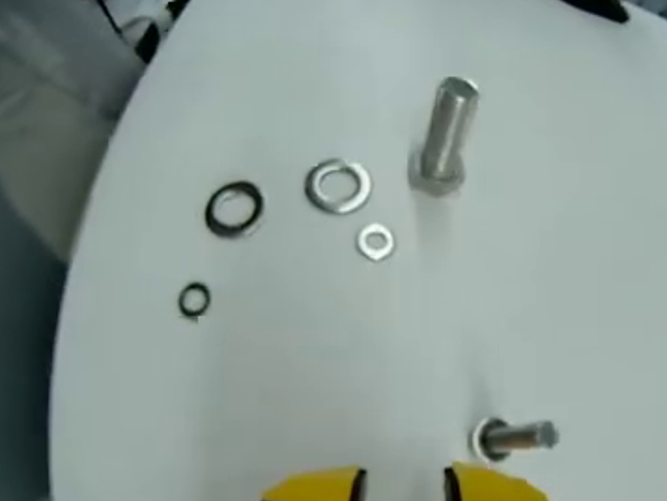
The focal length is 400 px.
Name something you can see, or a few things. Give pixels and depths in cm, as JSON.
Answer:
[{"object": "small bolt", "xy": [514, 438], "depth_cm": 11.6}]

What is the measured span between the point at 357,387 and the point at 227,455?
6.7 cm

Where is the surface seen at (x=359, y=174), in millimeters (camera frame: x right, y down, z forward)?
(14, -43, 220)

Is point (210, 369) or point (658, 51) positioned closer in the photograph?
point (210, 369)

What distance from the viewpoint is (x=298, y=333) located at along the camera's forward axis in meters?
0.180

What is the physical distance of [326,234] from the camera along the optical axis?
204 mm

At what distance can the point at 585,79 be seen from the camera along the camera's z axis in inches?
10.76

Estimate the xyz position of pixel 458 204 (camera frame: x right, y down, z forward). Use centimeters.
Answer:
(6.8, -2.6, 21.0)

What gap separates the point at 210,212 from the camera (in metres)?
0.212

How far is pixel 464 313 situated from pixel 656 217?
0.169m

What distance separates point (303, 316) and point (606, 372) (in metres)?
0.158

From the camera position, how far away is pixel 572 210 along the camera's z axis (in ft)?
0.682

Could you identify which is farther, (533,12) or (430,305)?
(533,12)

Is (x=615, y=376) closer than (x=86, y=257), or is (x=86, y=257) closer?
(x=615, y=376)

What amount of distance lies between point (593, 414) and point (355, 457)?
0.393ft

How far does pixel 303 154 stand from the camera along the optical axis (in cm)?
23.0

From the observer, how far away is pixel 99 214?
0.219 metres

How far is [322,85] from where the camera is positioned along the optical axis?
0.260 m
